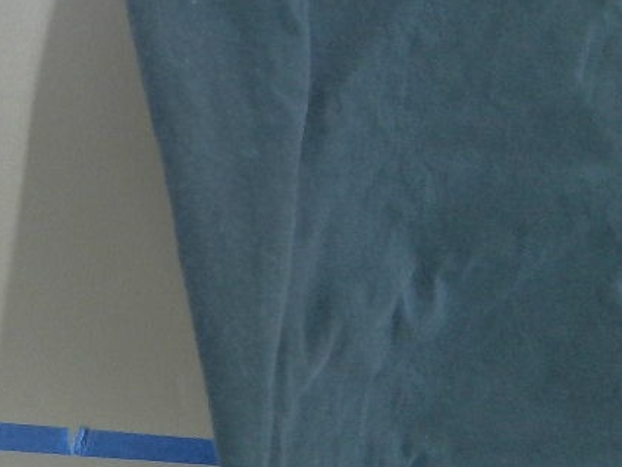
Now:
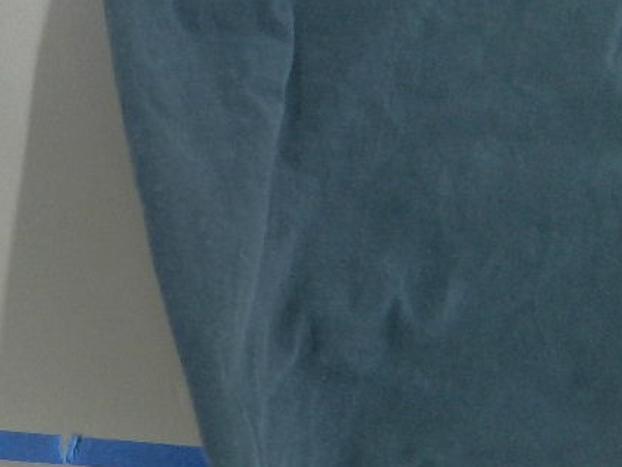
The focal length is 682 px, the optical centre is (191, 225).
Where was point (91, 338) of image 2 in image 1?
[96, 336]
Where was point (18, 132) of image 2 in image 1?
[25, 142]
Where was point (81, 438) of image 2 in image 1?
[88, 430]
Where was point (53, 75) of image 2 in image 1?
[58, 88]
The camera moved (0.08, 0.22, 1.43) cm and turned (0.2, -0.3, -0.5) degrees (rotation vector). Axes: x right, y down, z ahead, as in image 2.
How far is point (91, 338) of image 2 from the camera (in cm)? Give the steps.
In image 1: (96, 336)
Lens distortion: small
With the camera's turn undone = (96, 336) rotated by (-0.2, 0.3, 0.5) degrees = (99, 338)
Disparity in x = 99 - 91 = 8 px, too small to triangulate
Estimated depth ~ 24.2 cm
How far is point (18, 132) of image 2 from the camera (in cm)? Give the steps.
In image 1: (25, 142)
Lens distortion: small
With the camera's turn undone = (25, 142) rotated by (-0.2, 0.3, 0.5) degrees = (30, 143)
Disparity in x = 30 - 18 = 12 px
Pixels from centre = 30 - 191 = -161 px
Depth = (focal length * move right - pixels from centre * move ahead) / disparity = (682 * 0.08 - (-161) * 1.43) / 12 = (54.56 - (-230.23)) / 12 = 284.79 / 12 = 23.7 cm
